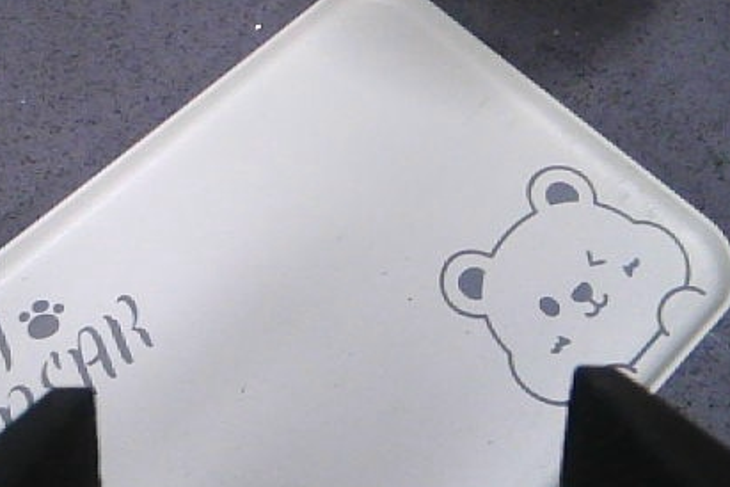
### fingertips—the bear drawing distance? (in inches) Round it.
13 inches.

